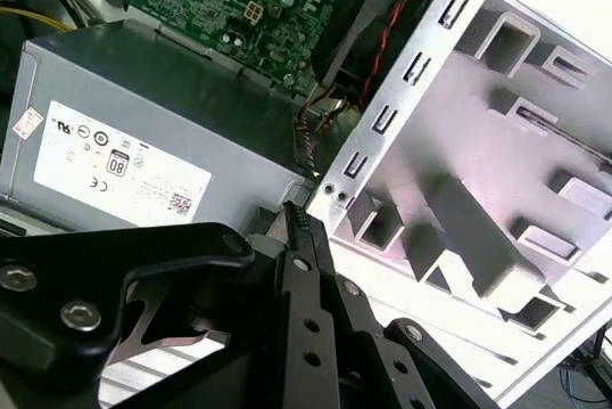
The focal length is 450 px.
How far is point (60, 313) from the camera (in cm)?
7.4
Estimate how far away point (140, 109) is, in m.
0.20
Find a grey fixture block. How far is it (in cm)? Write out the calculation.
Position in the image: (498, 39)
Edge pixels: (485, 65), (515, 14)
Span in the image = sqrt((515 - 485)^2 + (65 - 14)^2) = 59 px
True span ≈ 4.0 cm
Distance = focal length * true span / span in the image = 450 * 4.0 / 59 = 30.5 cm
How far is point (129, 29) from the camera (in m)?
0.29
